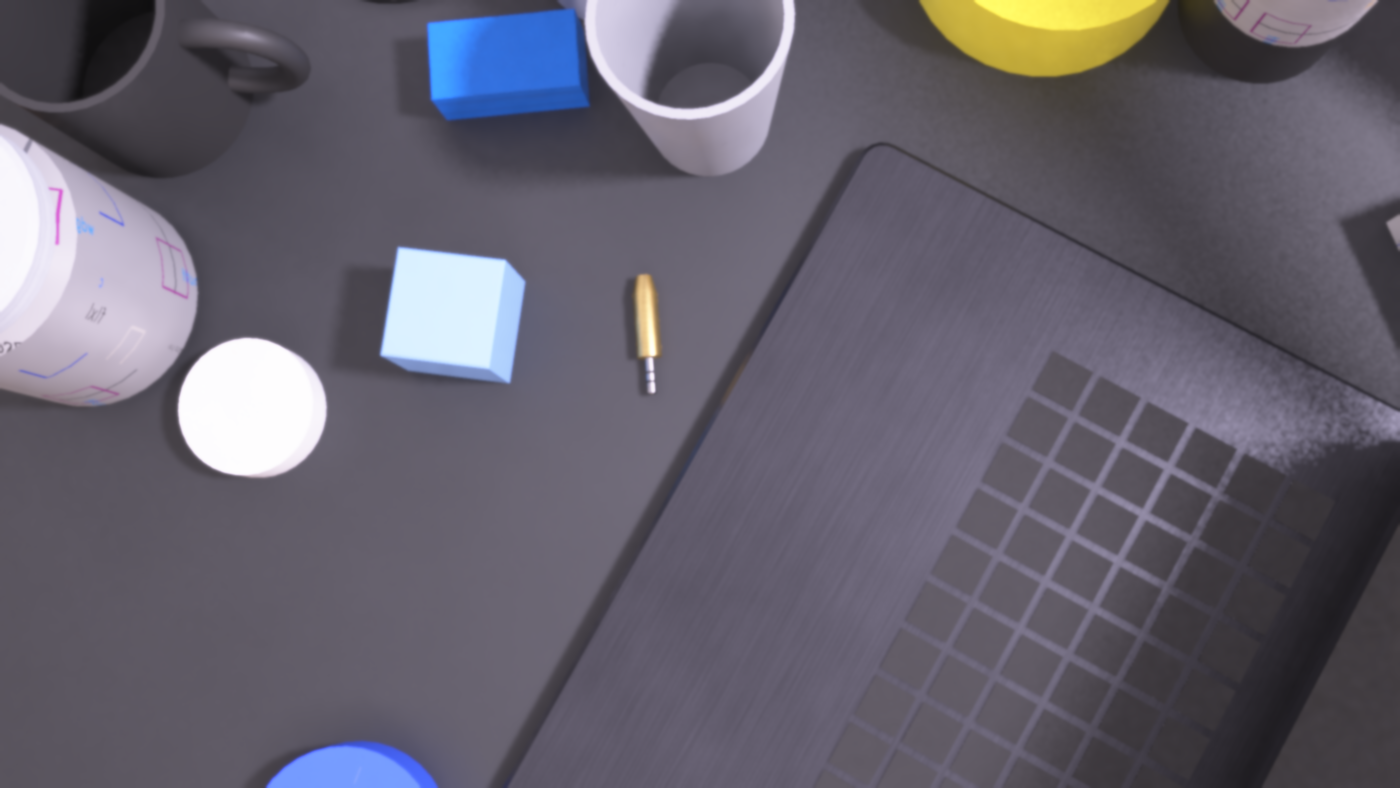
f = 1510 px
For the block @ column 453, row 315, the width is 47 millimetres.
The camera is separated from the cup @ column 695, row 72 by 579 millimetres.
